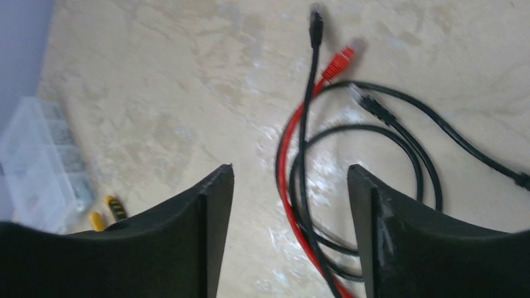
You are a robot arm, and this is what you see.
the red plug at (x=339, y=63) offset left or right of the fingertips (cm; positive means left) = -4
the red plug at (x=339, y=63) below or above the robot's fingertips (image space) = above
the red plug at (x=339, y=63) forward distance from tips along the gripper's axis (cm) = 13
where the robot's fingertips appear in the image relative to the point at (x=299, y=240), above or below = above
